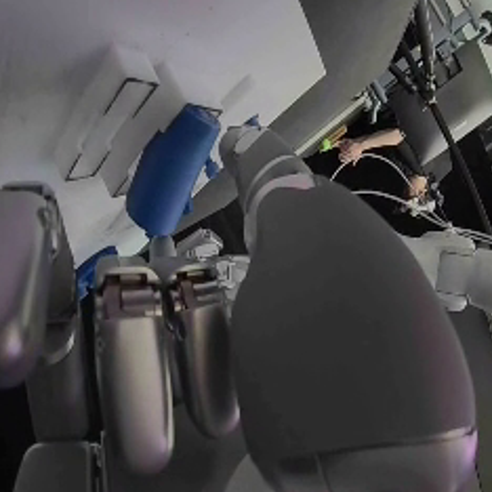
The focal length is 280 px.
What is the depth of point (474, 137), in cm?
215.8
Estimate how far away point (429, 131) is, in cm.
122.9
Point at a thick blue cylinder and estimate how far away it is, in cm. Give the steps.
Location: (167, 175)
Endpoints: (141, 157), (193, 179)
Apparent size = sqrt((193 - 141)^2 + (179 - 157)^2) = 56 px
True size ≈ 2.8 cm
Distance = focal length * true size / apparent size = 280 * 2.8 / 56 = 14.0 cm
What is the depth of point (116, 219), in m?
0.249
